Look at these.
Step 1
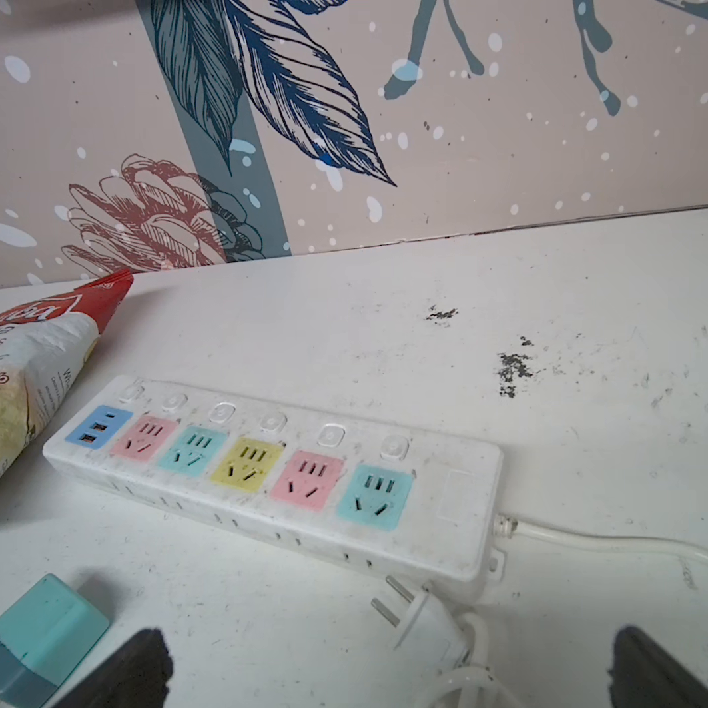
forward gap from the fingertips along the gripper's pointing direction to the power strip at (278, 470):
15.4 cm
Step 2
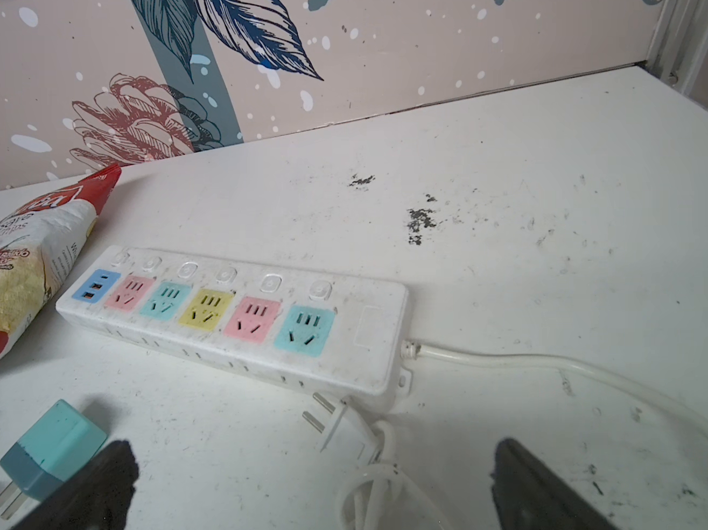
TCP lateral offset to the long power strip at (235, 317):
left: 5.4 cm
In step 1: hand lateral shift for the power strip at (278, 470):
left: 6.2 cm
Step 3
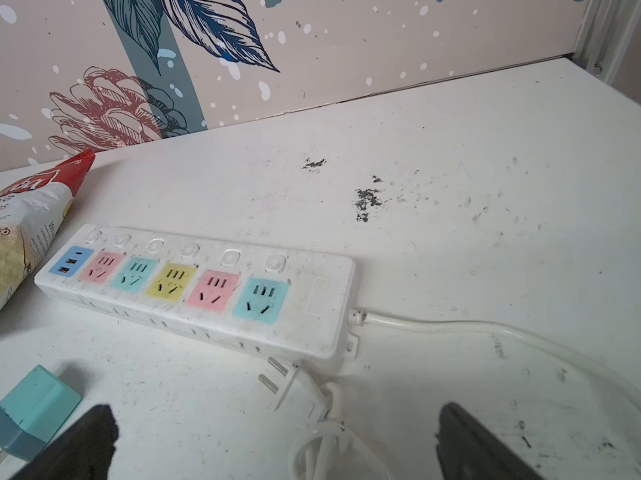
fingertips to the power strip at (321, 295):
13.9 cm
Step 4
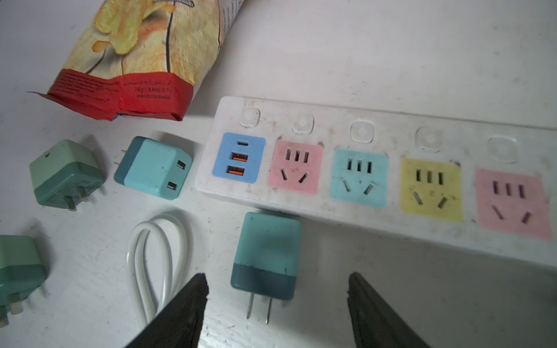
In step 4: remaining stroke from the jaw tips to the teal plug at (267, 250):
3.0 cm
